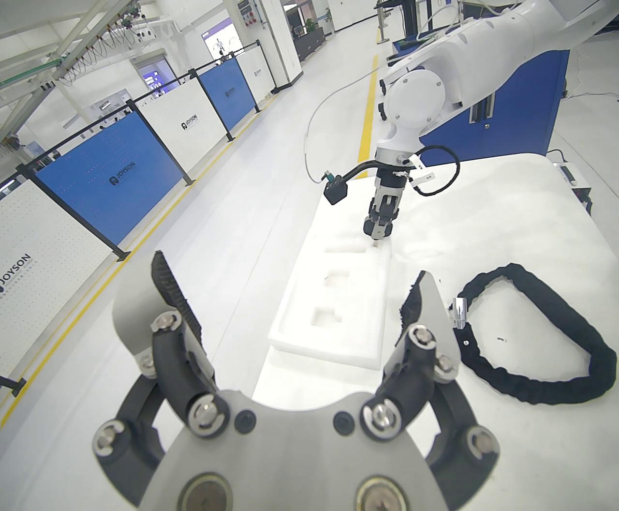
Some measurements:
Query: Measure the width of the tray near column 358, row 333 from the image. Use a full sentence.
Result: Measured across, the tray near column 358, row 333 comes to 20.4 centimetres.
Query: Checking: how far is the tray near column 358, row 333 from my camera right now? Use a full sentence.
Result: In camera coordinates, the tray near column 358, row 333 has a depth of 38.1 centimetres.
